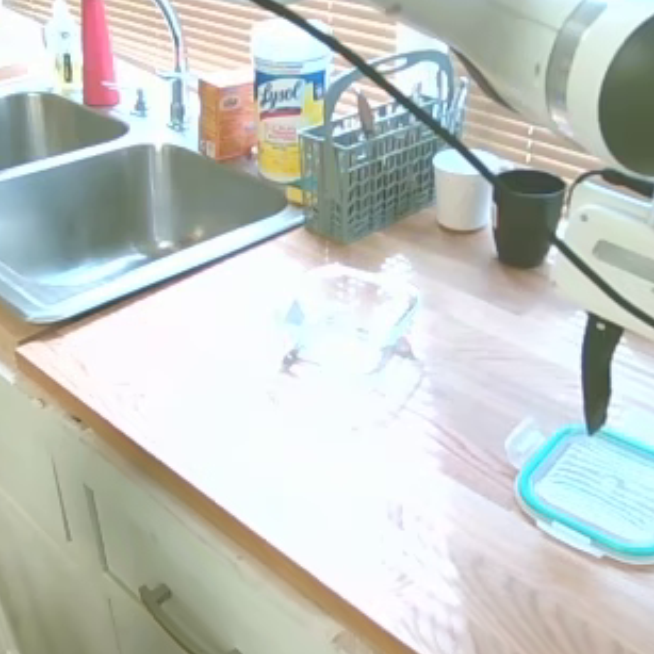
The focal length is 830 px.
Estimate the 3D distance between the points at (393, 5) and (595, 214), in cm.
19.8
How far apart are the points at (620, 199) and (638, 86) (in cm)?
17.3
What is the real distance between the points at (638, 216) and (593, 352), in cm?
10.8
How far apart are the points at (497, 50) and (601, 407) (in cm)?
27.0
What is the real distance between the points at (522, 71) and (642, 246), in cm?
15.0
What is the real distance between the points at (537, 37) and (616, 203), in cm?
15.1
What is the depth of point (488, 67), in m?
0.474
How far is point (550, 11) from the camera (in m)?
0.425
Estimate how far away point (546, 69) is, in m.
0.421
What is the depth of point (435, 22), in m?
0.454
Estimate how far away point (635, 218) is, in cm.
52.1
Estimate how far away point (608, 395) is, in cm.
58.9
